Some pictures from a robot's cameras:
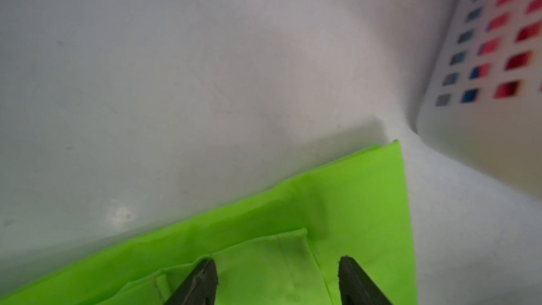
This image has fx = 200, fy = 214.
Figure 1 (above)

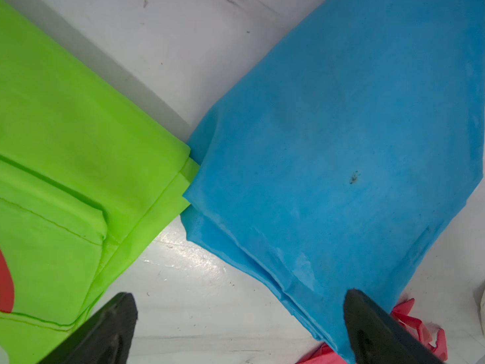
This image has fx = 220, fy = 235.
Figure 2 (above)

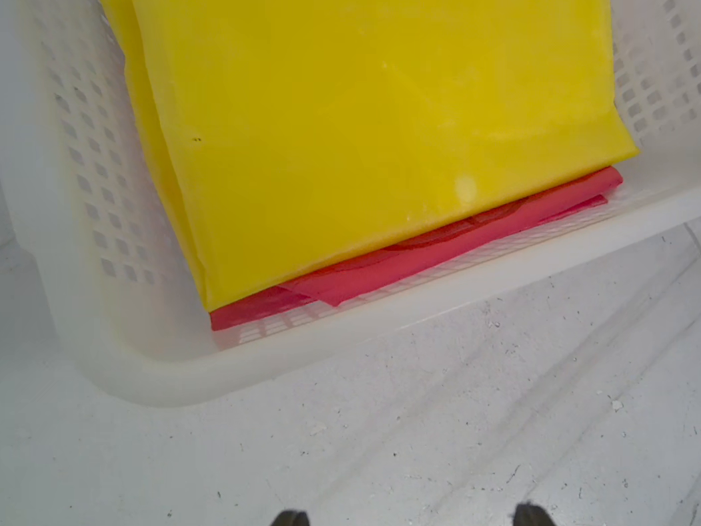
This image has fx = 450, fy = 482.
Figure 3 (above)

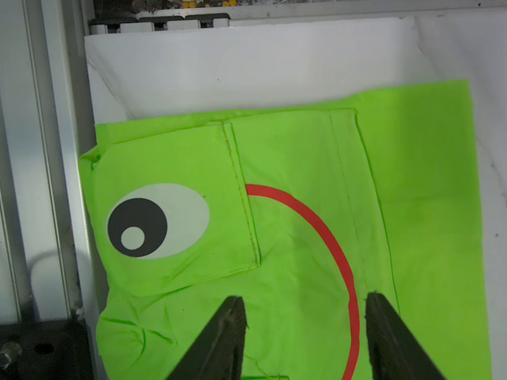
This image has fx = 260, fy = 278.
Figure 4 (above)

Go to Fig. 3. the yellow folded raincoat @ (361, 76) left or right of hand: left
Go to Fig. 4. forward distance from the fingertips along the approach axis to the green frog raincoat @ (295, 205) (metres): 0.068
